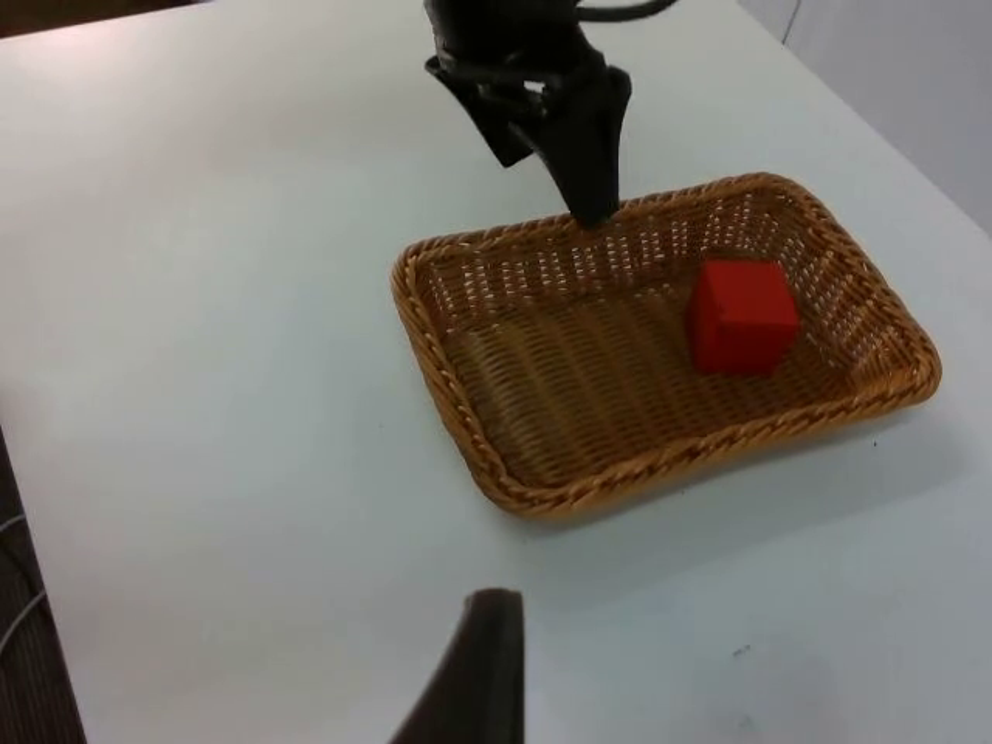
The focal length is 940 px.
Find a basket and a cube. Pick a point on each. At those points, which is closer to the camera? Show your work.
Basket: pixel (467, 420), depth: about 49.6 cm
Cube: pixel (744, 315), depth: about 55.2 cm
Compare the depths: 49.6 < 55.2
Closer: basket
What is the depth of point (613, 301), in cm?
62.1
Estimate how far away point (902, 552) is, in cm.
55.2
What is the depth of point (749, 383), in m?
0.592
